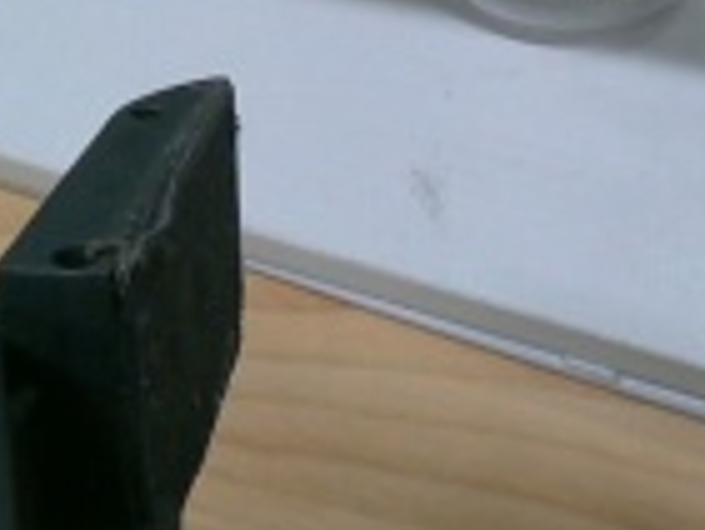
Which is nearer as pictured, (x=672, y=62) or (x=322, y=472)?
(x=322, y=472)

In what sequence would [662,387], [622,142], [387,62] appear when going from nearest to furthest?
[662,387] < [622,142] < [387,62]

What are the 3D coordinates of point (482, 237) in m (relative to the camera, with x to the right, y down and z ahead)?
(0.025, -0.005, 0.205)

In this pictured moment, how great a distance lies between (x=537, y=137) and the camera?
0.22 m

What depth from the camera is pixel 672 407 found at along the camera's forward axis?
0.19 m

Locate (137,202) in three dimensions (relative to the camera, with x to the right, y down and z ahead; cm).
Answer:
(-1.6, -0.5, 8.1)

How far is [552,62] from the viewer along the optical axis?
23.3 centimetres

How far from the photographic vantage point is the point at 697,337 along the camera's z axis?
7.23 inches

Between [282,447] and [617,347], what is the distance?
0.207 ft

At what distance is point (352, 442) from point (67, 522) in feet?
0.41

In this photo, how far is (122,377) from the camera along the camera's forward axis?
0.07 metres

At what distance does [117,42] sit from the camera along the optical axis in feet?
0.87

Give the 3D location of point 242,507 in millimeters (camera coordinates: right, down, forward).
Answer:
(-19, 42, 198)

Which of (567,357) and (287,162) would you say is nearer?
(567,357)

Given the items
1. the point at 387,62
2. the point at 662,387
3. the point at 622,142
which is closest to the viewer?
the point at 662,387

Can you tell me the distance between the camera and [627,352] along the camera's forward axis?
187mm

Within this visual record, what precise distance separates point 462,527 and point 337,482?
24mm

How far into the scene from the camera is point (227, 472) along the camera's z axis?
20.2cm

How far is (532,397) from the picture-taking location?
0.659ft

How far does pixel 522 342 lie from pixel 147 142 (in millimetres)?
124

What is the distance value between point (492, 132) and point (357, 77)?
0.04 m
